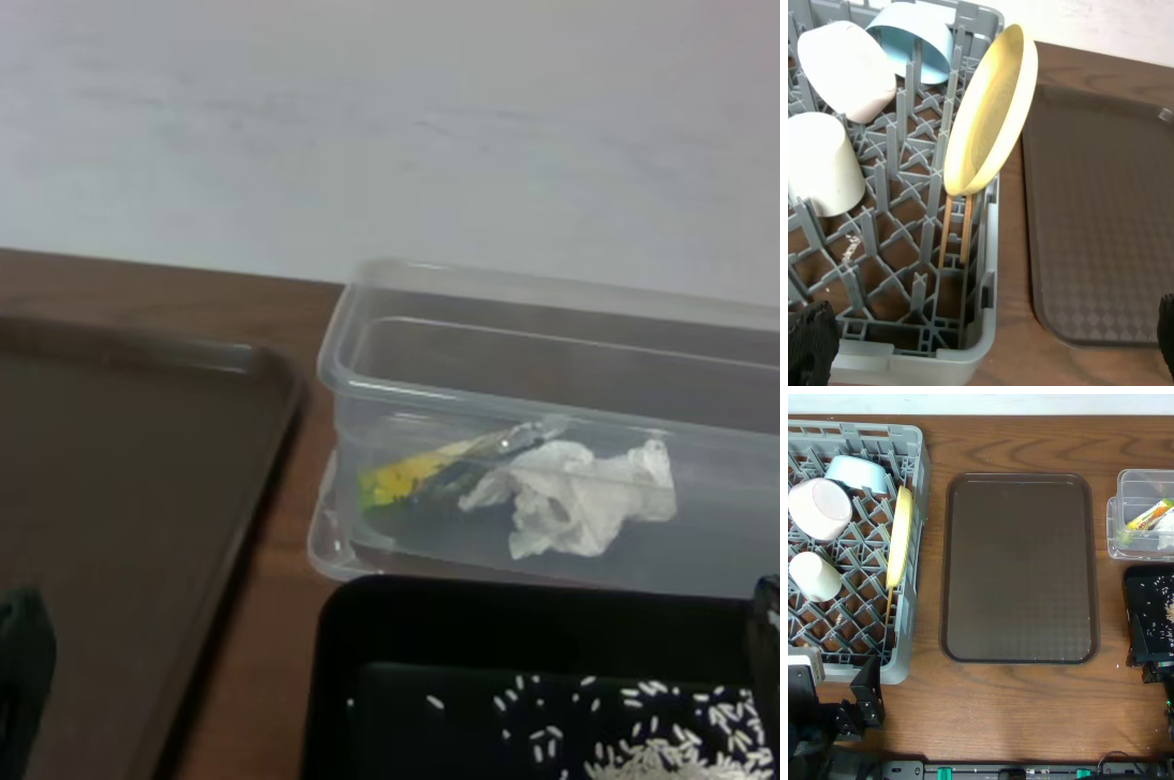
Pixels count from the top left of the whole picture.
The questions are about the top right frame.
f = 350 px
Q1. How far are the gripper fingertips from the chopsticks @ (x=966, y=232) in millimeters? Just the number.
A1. 296

